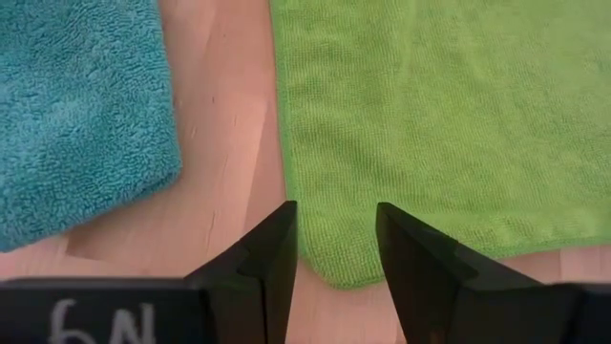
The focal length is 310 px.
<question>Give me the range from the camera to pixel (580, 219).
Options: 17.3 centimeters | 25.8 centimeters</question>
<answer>17.3 centimeters</answer>
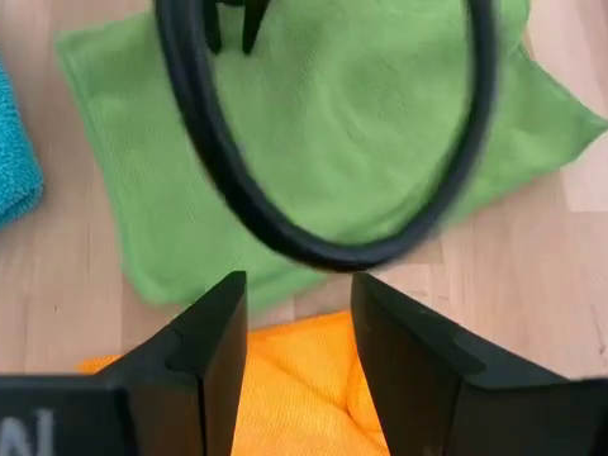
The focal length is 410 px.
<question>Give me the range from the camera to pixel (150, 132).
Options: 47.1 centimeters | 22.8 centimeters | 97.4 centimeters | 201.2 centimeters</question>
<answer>22.8 centimeters</answer>
